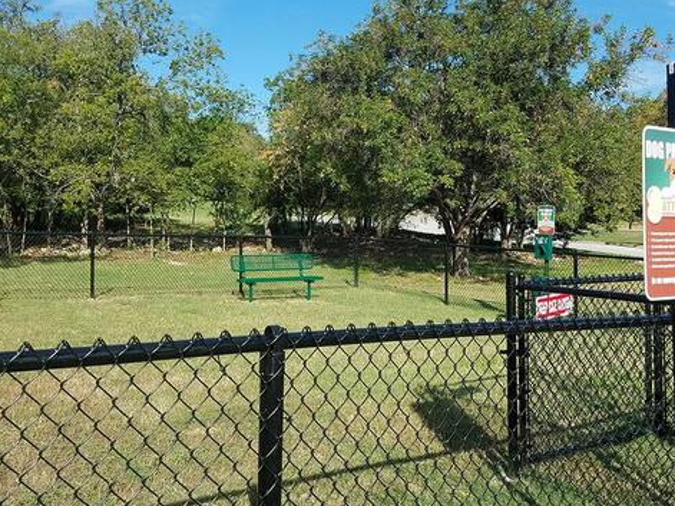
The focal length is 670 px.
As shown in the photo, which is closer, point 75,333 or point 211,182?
point 75,333

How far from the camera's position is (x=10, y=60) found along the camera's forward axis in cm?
1987

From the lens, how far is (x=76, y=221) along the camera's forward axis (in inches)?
1157

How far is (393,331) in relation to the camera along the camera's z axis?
231 cm

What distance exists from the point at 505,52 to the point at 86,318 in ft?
38.1

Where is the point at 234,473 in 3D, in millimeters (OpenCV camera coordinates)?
(-654, 1411, 4377)

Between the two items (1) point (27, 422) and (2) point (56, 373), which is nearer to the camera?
(1) point (27, 422)

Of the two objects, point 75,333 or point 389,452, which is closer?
point 389,452

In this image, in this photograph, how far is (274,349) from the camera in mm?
2087

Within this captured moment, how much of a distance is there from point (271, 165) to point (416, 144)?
11760mm

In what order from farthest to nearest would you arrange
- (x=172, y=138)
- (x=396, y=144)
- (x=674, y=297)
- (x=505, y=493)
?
1. (x=172, y=138)
2. (x=396, y=144)
3. (x=505, y=493)
4. (x=674, y=297)

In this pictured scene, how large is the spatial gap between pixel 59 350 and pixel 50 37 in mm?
27272

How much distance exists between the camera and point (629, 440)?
483cm

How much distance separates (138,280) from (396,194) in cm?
1003

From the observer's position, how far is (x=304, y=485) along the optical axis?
420 centimetres

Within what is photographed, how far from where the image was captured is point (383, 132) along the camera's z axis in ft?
53.8

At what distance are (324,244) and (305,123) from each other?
875 centimetres

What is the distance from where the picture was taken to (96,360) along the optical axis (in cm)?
184

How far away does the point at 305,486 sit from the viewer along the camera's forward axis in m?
4.19

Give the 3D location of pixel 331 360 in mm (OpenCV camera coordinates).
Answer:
(-56, 1155, 7258)

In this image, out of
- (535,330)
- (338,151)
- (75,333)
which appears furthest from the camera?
(338,151)

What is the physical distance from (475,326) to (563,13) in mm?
17034

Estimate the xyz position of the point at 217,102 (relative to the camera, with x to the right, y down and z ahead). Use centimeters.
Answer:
(-487, -614, 2774)
